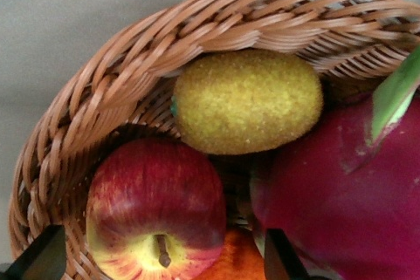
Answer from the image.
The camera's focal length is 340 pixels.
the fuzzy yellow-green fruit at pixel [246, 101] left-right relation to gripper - right
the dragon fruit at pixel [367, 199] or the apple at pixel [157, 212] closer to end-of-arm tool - the apple
